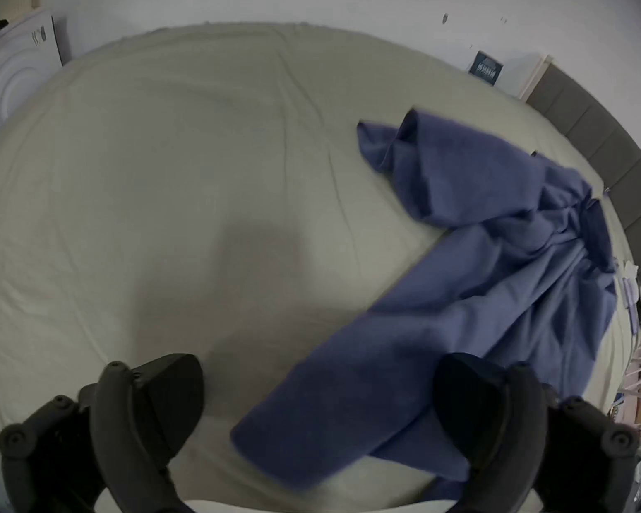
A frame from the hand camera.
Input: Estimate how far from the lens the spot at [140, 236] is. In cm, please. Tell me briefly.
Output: Maybe 9.8 cm.
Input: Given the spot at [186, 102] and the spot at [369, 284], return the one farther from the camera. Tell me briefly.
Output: Looks like the spot at [186, 102].
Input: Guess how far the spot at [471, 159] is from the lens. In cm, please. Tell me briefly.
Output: That's 12.7 cm.
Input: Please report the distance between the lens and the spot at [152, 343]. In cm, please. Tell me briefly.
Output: Depth: 8.3 cm.
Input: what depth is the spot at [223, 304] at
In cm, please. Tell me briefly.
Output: 9.6 cm from the camera.
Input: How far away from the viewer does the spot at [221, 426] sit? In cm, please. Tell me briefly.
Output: Its depth is about 7.7 cm.
